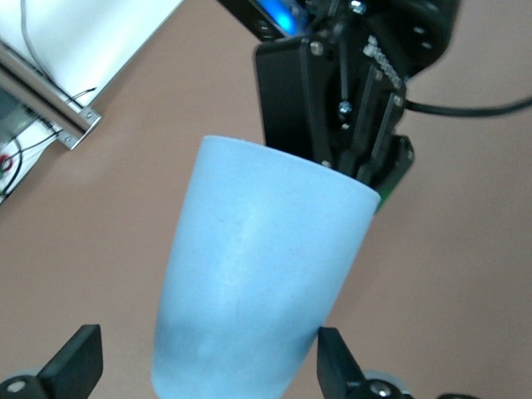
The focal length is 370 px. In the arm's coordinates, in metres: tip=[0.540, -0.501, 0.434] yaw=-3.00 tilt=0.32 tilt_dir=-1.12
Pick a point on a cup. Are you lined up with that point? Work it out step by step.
Cup: pixel (273, 224)
Going straight down, the gripper lands at: (208, 348)
Gap right in the picture ≈ 0.031 m
Gap up in the picture ≈ 0.049 m
Picture right, in the arm's axes = (cos(yaw), sin(yaw)) = (cos(-3.00), sin(-3.00)) = (-0.990, -0.141)
Picture up, in the arm's axes = (-sin(yaw), cos(yaw)) = (0.141, -0.990)
Move = gap right × picture right + gap up × picture up = 0.031 × (-0.990, -0.141) + 0.049 × (0.141, -0.990) = (-0.024, -0.053) m
Goal = tip + move = (0.540, -0.501) + (-0.024, -0.053) = (0.516, -0.554) m
Distance to move = √((-0.024)² + (-0.053)²) = 0.058 m
Lined up (within 0.02 m)? 0.058 ≥ 0.02, so no
